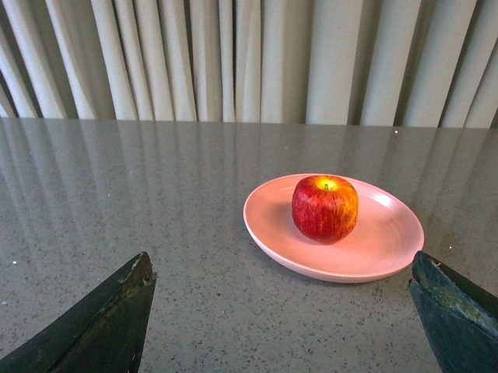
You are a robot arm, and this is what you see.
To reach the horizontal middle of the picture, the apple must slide left.
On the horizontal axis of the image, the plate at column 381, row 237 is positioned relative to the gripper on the right.
